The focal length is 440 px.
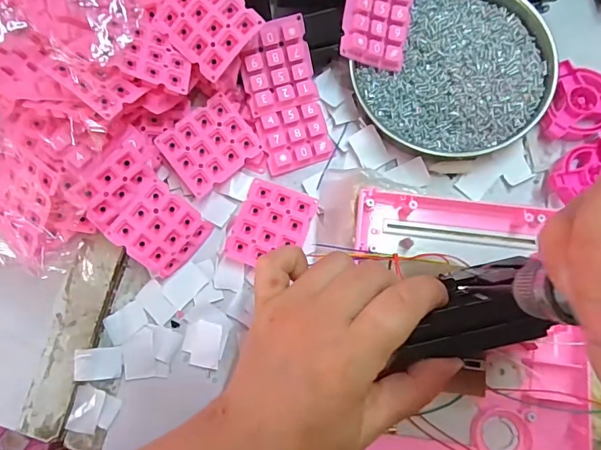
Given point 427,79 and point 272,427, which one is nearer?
point 272,427

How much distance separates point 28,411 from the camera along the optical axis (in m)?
0.277

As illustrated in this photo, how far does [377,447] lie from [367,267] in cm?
10.9

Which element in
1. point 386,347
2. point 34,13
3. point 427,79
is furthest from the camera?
point 427,79

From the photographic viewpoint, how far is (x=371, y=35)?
0.306 metres

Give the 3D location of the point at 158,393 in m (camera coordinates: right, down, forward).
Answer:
(-0.097, 0.114, 0.290)

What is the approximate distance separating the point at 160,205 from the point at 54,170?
6.7 cm

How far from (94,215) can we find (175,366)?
11.5 centimetres

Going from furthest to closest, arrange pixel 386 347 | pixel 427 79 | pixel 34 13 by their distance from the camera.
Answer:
pixel 427 79, pixel 34 13, pixel 386 347

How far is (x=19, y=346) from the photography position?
0.938ft

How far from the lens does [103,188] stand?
264 millimetres

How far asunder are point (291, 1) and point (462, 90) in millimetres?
137

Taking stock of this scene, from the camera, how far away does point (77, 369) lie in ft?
0.917

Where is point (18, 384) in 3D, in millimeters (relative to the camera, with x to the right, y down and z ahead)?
(-189, 107, 281)

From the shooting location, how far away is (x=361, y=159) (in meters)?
0.316

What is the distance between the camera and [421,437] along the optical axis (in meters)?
0.254

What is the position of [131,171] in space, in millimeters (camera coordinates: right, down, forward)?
(-108, -34, 273)

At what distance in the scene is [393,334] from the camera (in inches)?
7.74

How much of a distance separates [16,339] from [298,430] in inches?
8.41

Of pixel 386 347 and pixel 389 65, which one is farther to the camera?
pixel 389 65

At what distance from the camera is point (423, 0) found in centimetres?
32.9

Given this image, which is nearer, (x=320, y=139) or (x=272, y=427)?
(x=272, y=427)

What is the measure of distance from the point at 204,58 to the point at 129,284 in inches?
6.40
